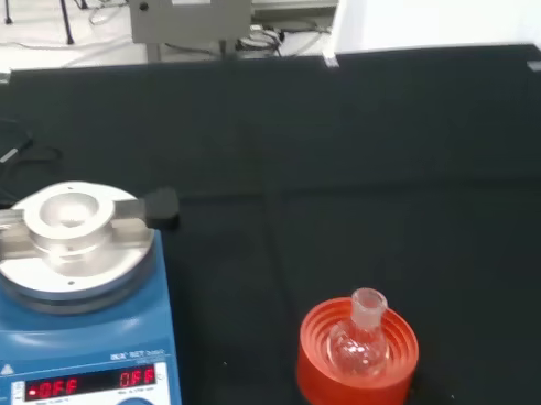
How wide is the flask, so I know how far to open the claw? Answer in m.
About 0.043 metres.
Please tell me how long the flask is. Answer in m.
About 0.072 metres.
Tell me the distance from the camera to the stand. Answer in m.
About 0.532 metres.
